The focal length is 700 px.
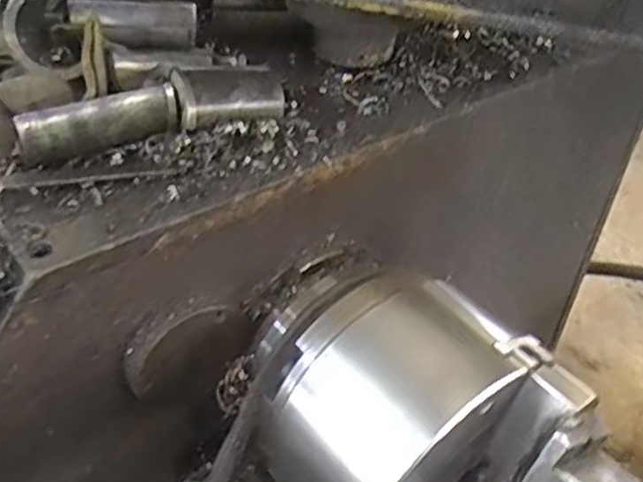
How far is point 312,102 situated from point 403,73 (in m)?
0.10

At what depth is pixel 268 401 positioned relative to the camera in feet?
1.59

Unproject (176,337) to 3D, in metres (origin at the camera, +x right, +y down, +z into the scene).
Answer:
(-0.100, 0.067, 0.475)

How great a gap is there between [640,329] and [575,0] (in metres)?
1.80

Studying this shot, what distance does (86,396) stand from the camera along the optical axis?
477mm

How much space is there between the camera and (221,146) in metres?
0.50

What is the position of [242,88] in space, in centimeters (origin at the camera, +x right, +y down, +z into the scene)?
(-5.9, -11.4, 52.7)

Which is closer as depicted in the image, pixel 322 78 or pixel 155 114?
pixel 155 114

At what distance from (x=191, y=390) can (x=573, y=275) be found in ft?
1.86

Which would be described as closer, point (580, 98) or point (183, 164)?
point (183, 164)

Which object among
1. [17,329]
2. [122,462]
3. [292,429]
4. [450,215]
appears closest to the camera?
[17,329]

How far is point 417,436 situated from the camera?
41.3 centimetres

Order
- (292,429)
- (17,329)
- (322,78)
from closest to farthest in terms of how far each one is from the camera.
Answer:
(17,329) < (292,429) < (322,78)

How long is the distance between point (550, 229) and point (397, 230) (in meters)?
0.26

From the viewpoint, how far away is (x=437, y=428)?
412 mm

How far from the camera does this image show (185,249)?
1.520 ft

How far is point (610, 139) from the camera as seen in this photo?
0.77m

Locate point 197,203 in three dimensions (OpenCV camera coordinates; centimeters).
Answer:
(-8.2, -2.5, 46.1)

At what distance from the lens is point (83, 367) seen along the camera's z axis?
46.4cm

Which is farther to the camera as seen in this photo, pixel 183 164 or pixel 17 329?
pixel 183 164

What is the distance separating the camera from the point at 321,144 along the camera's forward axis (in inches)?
20.54

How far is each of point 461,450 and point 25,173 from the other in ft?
1.10

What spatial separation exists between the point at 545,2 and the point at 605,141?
0.35 metres
